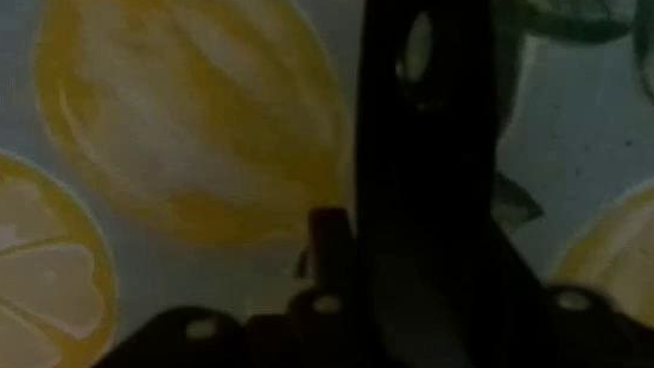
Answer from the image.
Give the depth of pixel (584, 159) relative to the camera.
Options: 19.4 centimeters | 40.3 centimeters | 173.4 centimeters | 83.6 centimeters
19.4 centimeters

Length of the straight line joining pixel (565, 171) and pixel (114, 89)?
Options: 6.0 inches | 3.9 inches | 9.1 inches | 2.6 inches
3.9 inches

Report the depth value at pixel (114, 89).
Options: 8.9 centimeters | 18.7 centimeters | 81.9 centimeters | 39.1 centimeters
18.7 centimeters

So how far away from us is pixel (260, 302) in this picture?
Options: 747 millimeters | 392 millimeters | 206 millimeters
206 millimeters

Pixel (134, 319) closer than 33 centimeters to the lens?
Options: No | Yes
Yes

